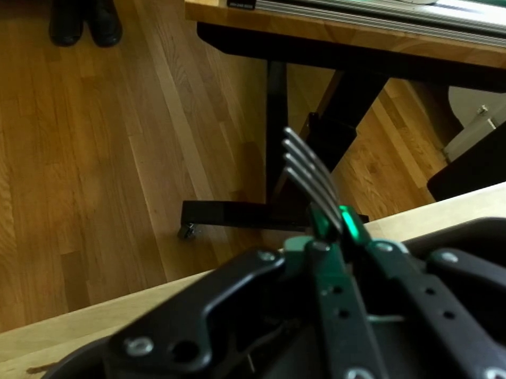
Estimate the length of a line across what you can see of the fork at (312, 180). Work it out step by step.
Actual size ≈ 1.3 cm
Edges: (303, 190), (326, 168)
Size in the image = sqrt((326 - 303)^2 + (190 - 168)^2) = 32 px
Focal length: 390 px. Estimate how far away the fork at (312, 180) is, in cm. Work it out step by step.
Distance from the camera = focal length * actual size / size in the image = 390 * 1.3 / 32 = 15.8 cm
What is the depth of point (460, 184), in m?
1.430
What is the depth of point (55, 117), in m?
1.413
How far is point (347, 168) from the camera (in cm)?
152.0
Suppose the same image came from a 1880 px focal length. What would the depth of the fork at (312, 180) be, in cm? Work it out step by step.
Distance from the camera = focal length * actual size / size in the image = 1880 * 1.3 / 32 = 76.4 cm
